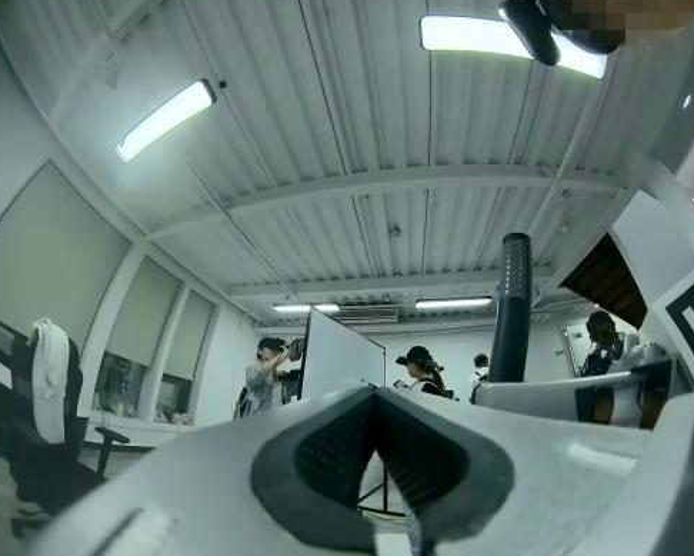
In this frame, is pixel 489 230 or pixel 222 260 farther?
pixel 222 260

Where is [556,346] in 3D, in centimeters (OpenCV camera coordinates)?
(393.7, 133.0, 290.7)

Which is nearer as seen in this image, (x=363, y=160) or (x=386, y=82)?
(x=386, y=82)

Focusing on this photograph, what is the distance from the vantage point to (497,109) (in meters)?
1.05

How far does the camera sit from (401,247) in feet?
8.11

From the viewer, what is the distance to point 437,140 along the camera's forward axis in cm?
136.3

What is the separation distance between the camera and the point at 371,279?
118.53 inches

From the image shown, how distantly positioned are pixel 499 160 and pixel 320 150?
1452mm

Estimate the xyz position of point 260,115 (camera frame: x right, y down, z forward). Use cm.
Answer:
(-64.4, -116.1, 129.9)

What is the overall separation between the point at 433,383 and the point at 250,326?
374.3cm

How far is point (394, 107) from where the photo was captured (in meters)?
1.21

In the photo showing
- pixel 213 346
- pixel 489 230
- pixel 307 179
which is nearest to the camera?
pixel 307 179

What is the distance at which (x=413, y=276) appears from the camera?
286.6 cm

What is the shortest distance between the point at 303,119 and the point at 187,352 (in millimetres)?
3401

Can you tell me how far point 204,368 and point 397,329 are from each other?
10.448ft

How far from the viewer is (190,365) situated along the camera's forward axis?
282.5 centimetres

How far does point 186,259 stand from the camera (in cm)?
274.7

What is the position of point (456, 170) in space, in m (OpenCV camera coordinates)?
(0.837, -0.846, 1.451)

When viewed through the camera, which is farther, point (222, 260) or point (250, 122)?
point (222, 260)

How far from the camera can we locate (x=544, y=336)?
305.8 cm

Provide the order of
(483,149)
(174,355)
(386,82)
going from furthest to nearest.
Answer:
(174,355) → (483,149) → (386,82)

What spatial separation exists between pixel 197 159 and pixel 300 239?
132.8cm

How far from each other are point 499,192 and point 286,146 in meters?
1.90
